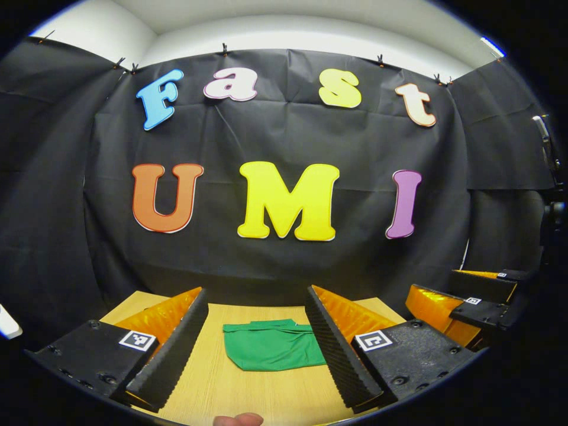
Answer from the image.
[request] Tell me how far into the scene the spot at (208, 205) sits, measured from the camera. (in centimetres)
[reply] Approximately 56.7 centimetres.
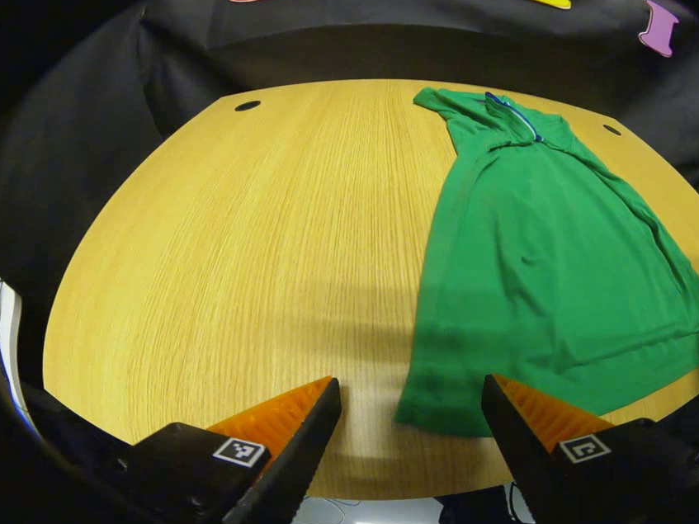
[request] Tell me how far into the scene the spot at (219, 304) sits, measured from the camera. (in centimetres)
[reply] Approximately 17.7 centimetres.
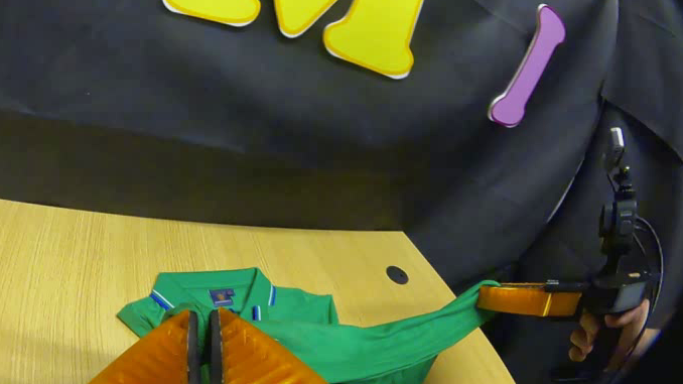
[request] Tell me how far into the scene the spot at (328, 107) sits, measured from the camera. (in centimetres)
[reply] Approximately 40.8 centimetres.
